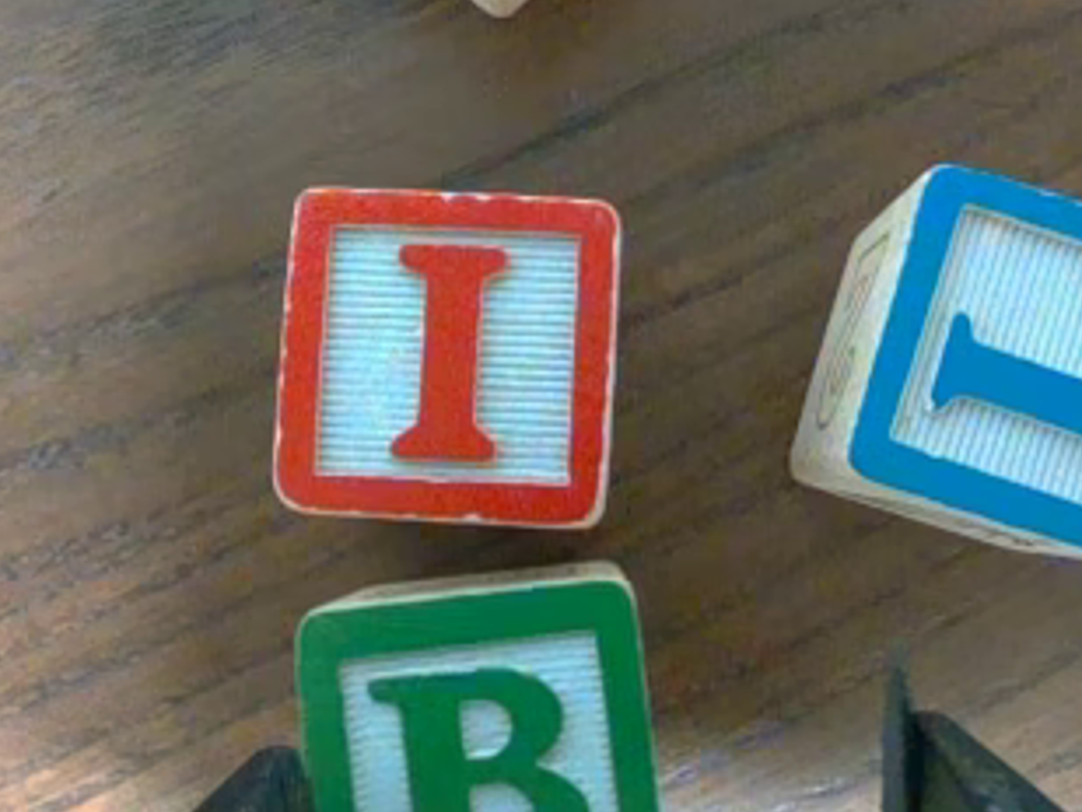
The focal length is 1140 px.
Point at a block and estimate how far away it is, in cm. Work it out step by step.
Position in the image: (1013, 393)
Endpoints: (971, 533), (1071, 201)
Apparent size = sqrt((1071 - 971)^2 + (533 - 201)^2) = 347 px
Physical size: about 3.1 cm
Depth = focal length * physical size / apparent size = 1140 * 3.1 / 347 = 10.2 cm
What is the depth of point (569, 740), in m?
0.10
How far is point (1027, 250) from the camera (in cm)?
10.2
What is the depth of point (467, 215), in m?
0.10
